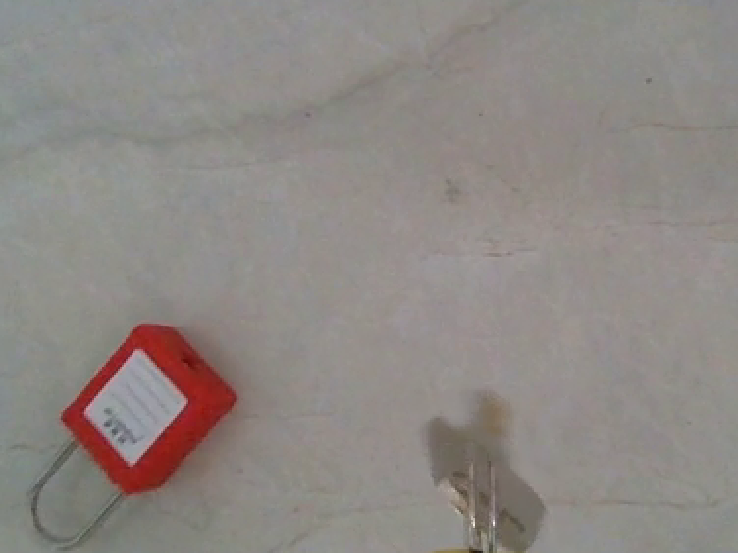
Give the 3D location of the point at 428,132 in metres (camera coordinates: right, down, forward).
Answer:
(0.021, -0.050, 0.268)

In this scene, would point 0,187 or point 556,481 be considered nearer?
point 556,481

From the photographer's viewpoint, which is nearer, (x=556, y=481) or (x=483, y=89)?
(x=556, y=481)

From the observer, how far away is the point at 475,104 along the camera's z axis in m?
0.26

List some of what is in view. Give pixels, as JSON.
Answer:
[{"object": "key", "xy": [475, 514]}]

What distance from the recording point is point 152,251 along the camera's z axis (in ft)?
0.97

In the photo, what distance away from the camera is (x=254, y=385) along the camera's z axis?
276 mm

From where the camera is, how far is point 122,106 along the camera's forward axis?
0.31m

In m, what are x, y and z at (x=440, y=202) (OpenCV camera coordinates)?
(0.025, -0.025, 0.263)

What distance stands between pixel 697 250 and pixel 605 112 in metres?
0.05

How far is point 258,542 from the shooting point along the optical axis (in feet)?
0.88

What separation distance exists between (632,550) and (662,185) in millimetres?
116

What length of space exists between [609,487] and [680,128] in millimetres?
117

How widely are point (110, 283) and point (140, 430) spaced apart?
63 mm

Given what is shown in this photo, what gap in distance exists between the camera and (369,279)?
0.27 meters

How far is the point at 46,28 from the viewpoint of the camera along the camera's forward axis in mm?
326

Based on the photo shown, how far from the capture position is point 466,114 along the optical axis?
0.867 ft

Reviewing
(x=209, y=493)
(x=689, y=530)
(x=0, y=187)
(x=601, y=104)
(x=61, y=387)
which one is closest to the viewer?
(x=689, y=530)
